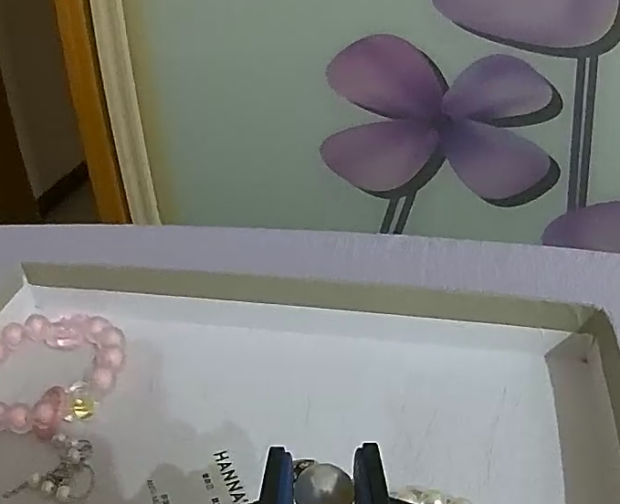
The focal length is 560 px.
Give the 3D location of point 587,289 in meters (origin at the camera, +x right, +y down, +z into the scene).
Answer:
(0.149, 0.017, 0.277)

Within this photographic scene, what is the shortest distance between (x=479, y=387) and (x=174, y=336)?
140mm

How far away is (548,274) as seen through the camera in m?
0.291

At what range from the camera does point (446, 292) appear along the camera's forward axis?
237mm

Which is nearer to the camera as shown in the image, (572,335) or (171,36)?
(572,335)

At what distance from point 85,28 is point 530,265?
0.574 meters

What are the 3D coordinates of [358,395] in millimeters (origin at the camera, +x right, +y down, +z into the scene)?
(19, 58, 221)

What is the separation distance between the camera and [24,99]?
180.9 centimetres

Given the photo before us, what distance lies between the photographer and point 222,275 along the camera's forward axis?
0.849ft

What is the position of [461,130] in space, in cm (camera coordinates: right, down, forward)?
(17.1, -14.2, 62.0)

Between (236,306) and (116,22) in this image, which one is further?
(116,22)

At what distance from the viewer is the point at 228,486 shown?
18.7cm

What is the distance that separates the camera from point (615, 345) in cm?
19.7

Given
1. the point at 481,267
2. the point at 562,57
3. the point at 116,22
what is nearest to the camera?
the point at 481,267

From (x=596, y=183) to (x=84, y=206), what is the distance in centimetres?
200.0

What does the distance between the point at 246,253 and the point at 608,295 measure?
0.670ft

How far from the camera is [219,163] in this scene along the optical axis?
0.704 meters

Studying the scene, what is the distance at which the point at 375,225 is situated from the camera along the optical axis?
0.709m

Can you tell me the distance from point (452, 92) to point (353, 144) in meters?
0.131

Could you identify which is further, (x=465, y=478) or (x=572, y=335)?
(x=572, y=335)

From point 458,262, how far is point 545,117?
0.374m

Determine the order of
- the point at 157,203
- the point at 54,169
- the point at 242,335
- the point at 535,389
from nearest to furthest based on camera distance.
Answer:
1. the point at 535,389
2. the point at 242,335
3. the point at 157,203
4. the point at 54,169

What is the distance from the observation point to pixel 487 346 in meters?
0.237
